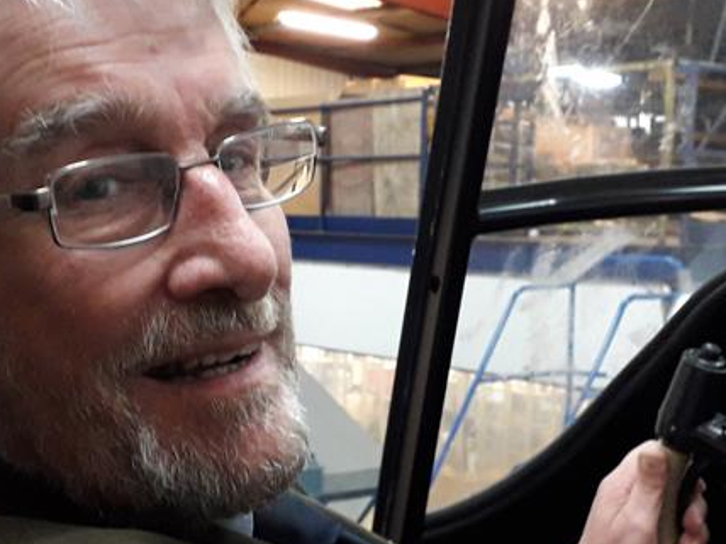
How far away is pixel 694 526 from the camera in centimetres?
158

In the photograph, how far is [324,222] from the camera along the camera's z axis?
22.3 feet

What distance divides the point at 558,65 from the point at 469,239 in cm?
32

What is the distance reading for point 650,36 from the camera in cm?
194

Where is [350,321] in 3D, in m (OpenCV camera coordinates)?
(-0.06, 0.24, 6.03)

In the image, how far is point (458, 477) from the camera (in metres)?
2.24

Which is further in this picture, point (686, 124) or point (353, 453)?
point (353, 453)

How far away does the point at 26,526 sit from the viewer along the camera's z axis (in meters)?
0.81

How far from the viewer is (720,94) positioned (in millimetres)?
1956

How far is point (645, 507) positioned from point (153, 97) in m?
0.93

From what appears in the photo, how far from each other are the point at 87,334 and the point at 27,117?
0.50 ft

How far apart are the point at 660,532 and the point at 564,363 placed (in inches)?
29.8

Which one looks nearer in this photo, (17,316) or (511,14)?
(17,316)

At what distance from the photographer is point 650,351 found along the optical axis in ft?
6.21

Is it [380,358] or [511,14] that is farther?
[380,358]

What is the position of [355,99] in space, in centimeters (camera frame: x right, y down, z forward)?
(-3, -79, 571)

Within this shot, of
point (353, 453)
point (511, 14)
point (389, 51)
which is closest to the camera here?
point (511, 14)

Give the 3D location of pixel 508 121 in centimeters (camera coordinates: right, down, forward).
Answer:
(22, -23, 191)

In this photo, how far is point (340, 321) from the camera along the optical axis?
6.11m

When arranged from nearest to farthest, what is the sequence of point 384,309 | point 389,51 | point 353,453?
point 353,453
point 384,309
point 389,51

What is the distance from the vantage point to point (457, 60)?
177 centimetres

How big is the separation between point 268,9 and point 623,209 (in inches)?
167

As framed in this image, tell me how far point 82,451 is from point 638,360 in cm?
121
